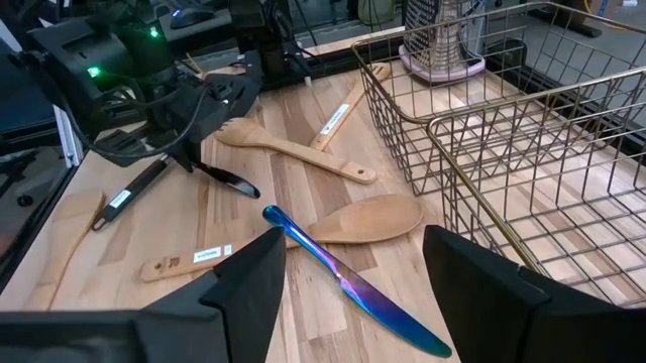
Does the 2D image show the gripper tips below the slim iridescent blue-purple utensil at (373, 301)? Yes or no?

No

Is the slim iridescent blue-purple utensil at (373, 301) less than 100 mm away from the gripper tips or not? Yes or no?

No

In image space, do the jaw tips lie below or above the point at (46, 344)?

Above

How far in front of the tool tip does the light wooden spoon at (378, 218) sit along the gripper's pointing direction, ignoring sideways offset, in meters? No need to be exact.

0.22 m

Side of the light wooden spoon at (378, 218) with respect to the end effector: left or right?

Right

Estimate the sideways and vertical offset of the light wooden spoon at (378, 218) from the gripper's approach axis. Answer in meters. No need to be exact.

0.04 m right, then 0.10 m down

